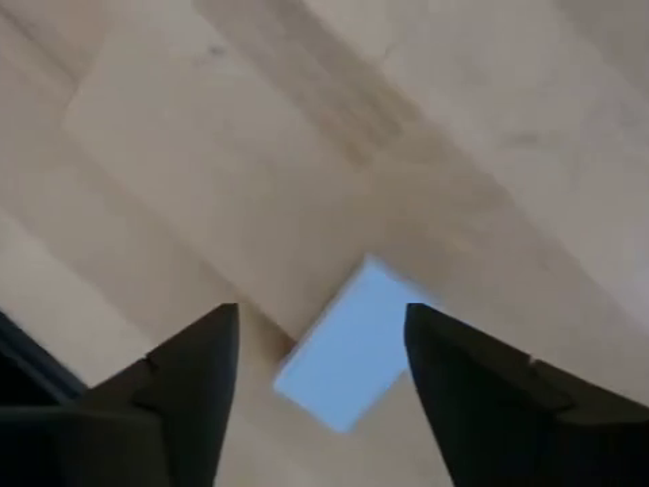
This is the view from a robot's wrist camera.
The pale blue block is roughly 3 cm across.
